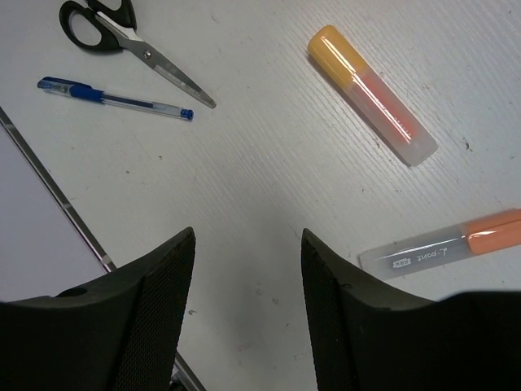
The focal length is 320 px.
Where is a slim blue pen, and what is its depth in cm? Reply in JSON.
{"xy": [63, 87], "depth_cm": 27.9}
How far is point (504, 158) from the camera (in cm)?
22.1
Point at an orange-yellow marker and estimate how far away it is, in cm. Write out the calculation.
Location: (396, 125)
Edge pixels: (316, 34), (425, 158)
Span in the image = √((425 - 316)² + (158 - 34)²) = 165 px
True span ≈ 11.6 cm
Distance = focal length × true span / span in the image = 320 × 11.6 / 165 = 22.5 cm
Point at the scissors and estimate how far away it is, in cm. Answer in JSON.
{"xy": [115, 24], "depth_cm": 26.6}
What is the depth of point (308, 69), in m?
0.242
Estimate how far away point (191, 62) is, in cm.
26.0
